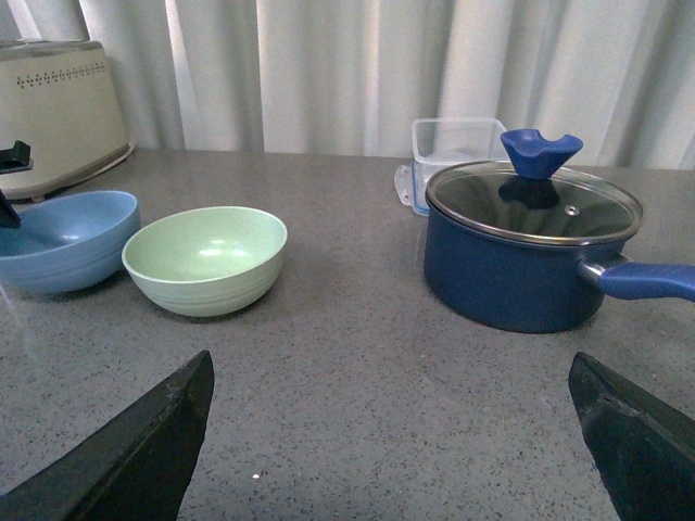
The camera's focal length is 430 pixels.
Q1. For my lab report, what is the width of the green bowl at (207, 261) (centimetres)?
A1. 12.4 cm

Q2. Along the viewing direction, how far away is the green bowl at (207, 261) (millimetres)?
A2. 423 mm

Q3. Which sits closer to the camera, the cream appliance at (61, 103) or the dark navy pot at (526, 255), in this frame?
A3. the dark navy pot

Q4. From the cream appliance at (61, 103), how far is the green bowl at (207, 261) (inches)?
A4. 15.5 in

